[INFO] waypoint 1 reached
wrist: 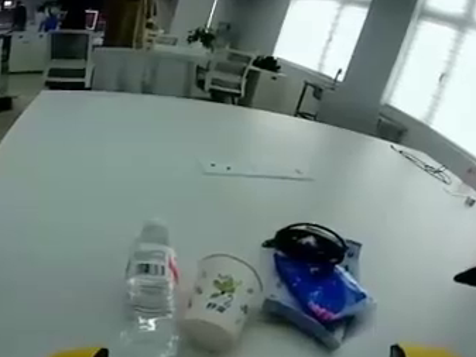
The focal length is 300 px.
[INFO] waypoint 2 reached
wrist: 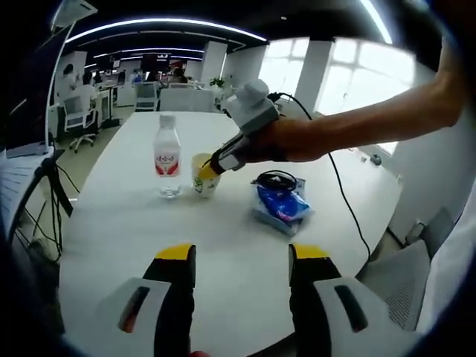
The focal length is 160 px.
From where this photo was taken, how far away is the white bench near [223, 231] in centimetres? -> 27.7 centimetres.
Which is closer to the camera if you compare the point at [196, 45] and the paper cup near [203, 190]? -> The paper cup near [203, 190].
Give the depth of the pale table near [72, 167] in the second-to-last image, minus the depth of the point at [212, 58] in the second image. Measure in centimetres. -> -401.3 centimetres.
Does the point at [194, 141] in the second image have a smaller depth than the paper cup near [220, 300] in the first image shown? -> No.
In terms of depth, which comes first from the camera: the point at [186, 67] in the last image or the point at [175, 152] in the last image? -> The point at [175, 152] in the last image.
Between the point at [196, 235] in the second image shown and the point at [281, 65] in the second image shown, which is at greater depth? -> The point at [281, 65] in the second image shown.
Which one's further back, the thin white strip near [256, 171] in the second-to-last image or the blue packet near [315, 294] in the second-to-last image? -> The thin white strip.
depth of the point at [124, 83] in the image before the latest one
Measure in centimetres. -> 110.6 centimetres.
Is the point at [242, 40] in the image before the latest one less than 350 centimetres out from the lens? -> No.
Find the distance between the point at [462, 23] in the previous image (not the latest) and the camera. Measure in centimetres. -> 191.6 centimetres.
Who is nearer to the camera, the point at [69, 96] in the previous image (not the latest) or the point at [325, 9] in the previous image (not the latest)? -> The point at [69, 96] in the previous image (not the latest).
